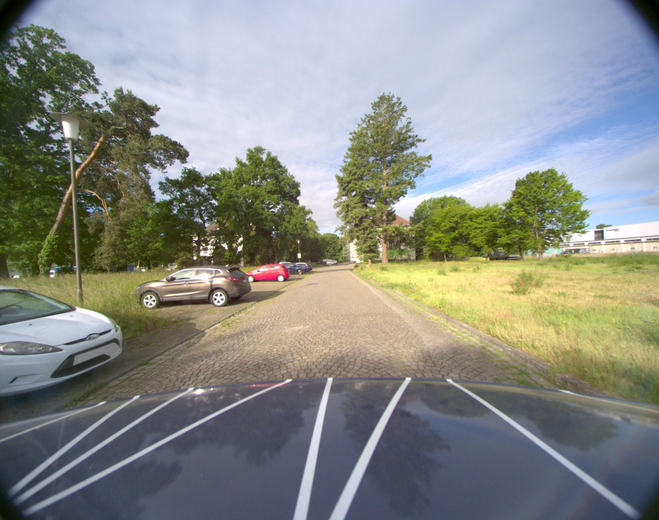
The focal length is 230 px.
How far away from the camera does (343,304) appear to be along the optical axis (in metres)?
8.48

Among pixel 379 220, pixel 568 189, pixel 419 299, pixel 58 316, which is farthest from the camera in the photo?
pixel 379 220

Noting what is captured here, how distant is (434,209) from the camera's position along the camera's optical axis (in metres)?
57.4

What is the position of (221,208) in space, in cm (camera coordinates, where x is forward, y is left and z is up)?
(3687, 1740, 860)

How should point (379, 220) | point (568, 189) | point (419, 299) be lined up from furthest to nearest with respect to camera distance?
1. point (379, 220)
2. point (568, 189)
3. point (419, 299)

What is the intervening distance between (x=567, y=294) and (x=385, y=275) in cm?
1188

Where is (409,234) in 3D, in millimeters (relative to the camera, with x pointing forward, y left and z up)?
(40014, -13564, 4863)

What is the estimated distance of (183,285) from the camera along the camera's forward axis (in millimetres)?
8793

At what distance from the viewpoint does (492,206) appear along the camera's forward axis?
128ft

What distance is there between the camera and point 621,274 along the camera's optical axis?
12403 millimetres

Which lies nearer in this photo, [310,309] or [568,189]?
[310,309]

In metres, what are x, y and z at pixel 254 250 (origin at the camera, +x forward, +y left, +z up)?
(45.62, 15.12, 2.42)

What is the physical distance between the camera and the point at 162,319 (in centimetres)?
660

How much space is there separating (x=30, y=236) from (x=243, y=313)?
35344 millimetres

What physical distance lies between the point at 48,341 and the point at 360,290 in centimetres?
1040

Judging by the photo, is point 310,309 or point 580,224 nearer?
point 310,309

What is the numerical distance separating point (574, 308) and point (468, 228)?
3875 centimetres

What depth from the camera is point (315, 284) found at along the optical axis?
52.7ft

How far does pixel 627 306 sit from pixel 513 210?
27121 millimetres

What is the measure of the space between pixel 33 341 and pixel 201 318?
4.87 meters

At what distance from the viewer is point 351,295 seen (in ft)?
34.1

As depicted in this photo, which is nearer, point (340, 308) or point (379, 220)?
point (340, 308)

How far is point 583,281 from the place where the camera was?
37.1 ft
